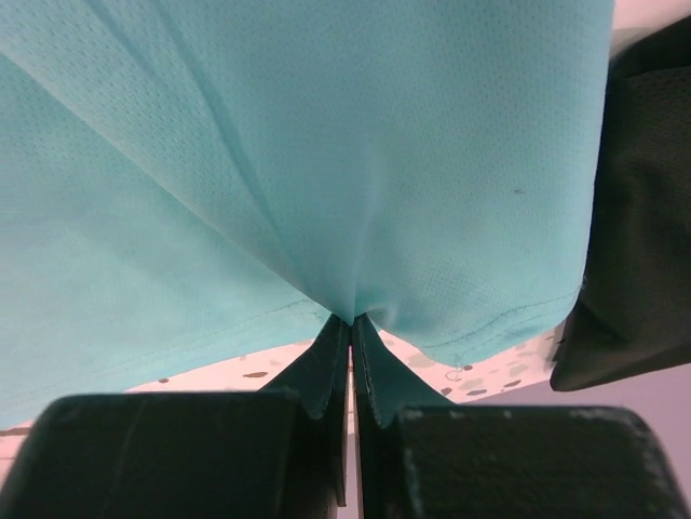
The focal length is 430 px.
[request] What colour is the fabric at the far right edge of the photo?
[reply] Black
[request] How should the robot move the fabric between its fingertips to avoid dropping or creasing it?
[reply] Keep a firm pinch and lift slowly
[request] So how far away from us is the spot at pixel (x=559, y=349) in this picture in inches?
[reply] approx. 10.3 in
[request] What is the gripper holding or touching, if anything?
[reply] A light blue-green piece of fabric
[request] What's the spatial distance between the spot at pixel (x=150, y=109) and the spot at pixel (x=257, y=88) in inches?
[reply] approx. 0.9 in
[request] The spot at (x=637, y=216) vs the spot at pixel (x=384, y=349), which is nearer the lens?
[reply] the spot at pixel (x=384, y=349)
